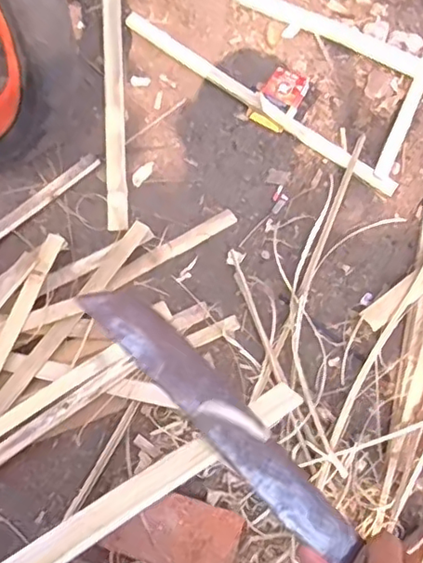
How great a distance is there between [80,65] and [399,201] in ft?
1.819

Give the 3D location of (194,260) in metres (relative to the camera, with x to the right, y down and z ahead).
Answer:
(-0.024, -0.030, 0.871)

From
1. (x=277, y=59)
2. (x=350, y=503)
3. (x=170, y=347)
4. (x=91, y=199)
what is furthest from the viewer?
(x=277, y=59)

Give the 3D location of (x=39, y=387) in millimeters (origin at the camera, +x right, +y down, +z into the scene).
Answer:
(-228, 142, 787)

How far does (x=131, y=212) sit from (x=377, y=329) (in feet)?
1.313

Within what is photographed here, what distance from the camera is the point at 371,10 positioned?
1.026m

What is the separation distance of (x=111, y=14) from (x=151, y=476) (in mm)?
887

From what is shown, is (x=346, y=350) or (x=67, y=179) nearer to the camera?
(x=346, y=350)

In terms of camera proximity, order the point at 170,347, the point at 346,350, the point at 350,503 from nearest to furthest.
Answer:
the point at 170,347, the point at 350,503, the point at 346,350

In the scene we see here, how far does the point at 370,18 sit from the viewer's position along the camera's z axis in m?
1.019

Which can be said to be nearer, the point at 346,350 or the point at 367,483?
the point at 367,483

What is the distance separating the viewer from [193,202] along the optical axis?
907 millimetres

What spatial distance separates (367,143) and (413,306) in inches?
10.84

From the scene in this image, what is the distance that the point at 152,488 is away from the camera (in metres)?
0.375

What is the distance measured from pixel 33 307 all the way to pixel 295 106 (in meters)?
0.512

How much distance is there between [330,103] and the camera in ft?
3.144

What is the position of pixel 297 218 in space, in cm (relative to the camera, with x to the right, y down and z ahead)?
(13.1, -9.4, 88.5)

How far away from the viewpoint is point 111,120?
37.85 inches

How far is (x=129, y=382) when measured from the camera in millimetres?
765

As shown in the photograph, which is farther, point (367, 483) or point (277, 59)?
point (277, 59)

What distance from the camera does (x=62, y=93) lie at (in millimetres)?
760

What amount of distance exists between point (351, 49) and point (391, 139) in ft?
0.610

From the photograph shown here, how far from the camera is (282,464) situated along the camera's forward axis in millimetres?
401
